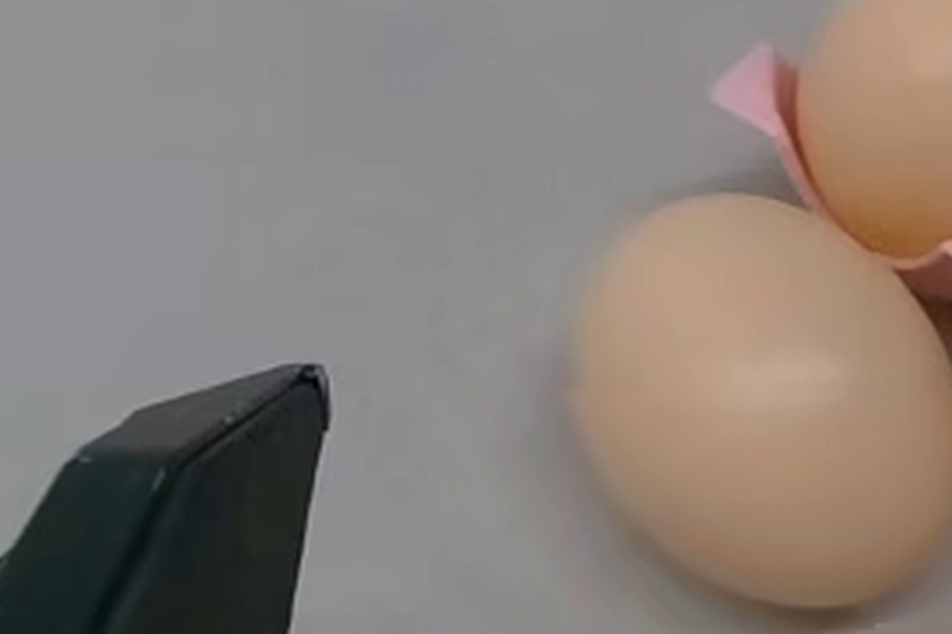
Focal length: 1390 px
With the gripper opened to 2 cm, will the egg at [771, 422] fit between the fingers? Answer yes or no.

No

